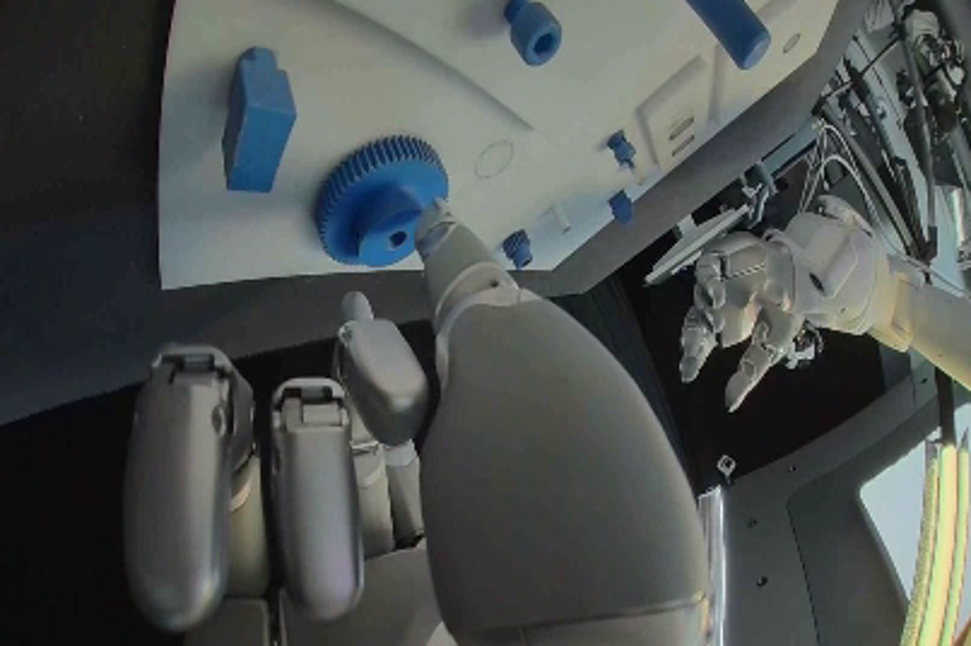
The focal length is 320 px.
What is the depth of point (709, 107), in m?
0.172
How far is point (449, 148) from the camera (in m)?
0.131
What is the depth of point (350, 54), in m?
0.076
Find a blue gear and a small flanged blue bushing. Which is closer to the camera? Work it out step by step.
Blue gear: at (369, 206), depth ≈ 12.0 cm
Small flanged blue bushing: at (536, 32), depth ≈ 6.5 cm
Compare the depths: 6.5 < 12.0
Closer: small flanged blue bushing
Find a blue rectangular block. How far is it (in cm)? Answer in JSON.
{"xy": [261, 114], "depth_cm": 5.5}
